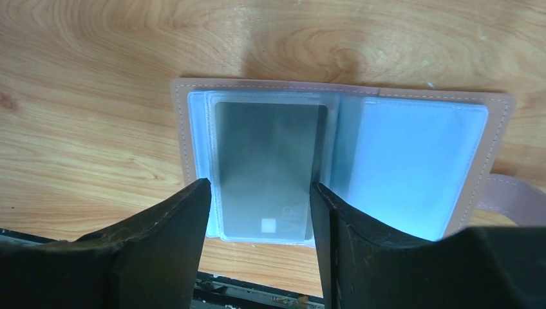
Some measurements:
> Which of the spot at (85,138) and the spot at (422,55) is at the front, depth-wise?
spot at (422,55)
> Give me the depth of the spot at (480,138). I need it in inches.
5.0
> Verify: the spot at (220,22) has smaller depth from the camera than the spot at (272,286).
yes
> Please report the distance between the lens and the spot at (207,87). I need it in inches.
5.5
